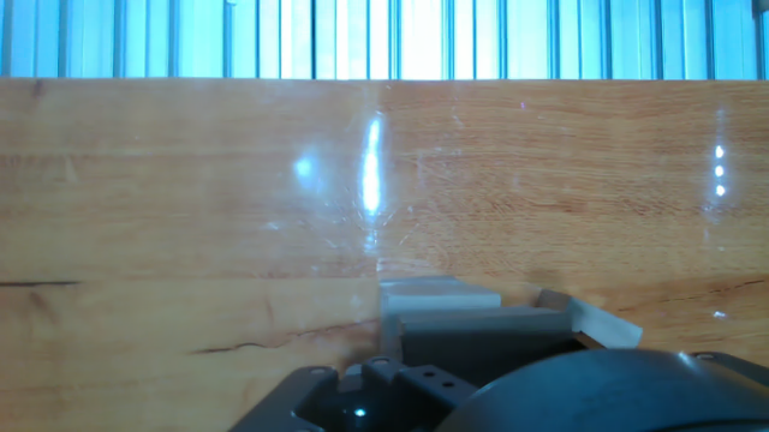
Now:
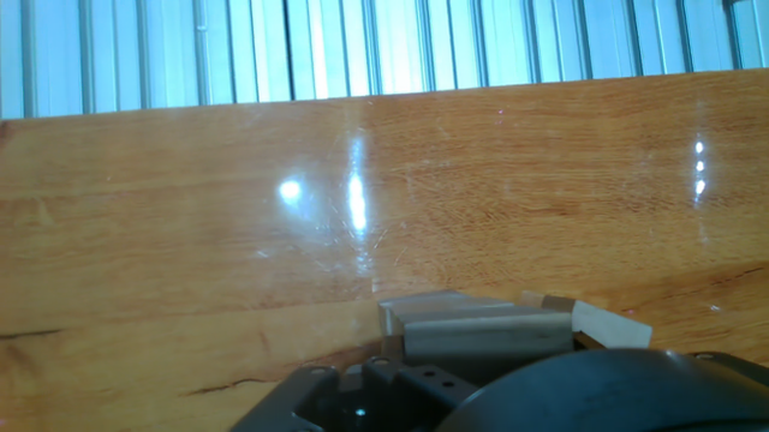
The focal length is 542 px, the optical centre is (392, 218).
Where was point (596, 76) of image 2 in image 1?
[616, 75]
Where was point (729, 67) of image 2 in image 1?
[753, 77]
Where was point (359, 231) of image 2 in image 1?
[368, 211]
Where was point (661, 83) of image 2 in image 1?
[681, 88]
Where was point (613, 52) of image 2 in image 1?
[635, 51]
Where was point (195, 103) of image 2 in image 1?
[219, 74]
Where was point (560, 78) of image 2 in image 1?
[579, 75]
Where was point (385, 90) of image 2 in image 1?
[403, 74]
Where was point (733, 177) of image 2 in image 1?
[744, 187]
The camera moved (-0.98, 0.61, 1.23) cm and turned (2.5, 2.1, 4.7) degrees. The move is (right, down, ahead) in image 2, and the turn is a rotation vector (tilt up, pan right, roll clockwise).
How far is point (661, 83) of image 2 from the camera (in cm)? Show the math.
Same point in image 1: (681, 88)
Lens distortion: small
With the camera's turn undone = (681, 88) rotated by (-2.5, -2.1, -4.7) degrees = (643, 93)
Disparity in x = 643 - 661 = -18 px
Pixels from centre = 643 - 392 = 251 px
Depth = (focal length × move right - pixels from centre × move ahead) / disparity = (542 × (-0.98) - 251 × 1.23) / (-18) = (-531.16 - 308.73) / (-18) = -839.89 / (-18) = 46.7 cm
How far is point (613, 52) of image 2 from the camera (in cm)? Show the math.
Same point in image 1: (635, 51)
Lens distortion: small
With the camera's turn undone = (635, 51) rotated by (-2.5, -2.1, -4.7) degrees = (596, 61)
Disparity in x = 596 - 613 = -17 px
Pixels from centre = 596 - 392 = 204 px
Depth = (focal length × move right - pixels from centre × move ahead) / disparity = (542 × (-0.98) - 204 × 1.23) / (-17) = (-531.16 - 250.92) / (-17) = -782.08 / (-17) = 46.0 cm
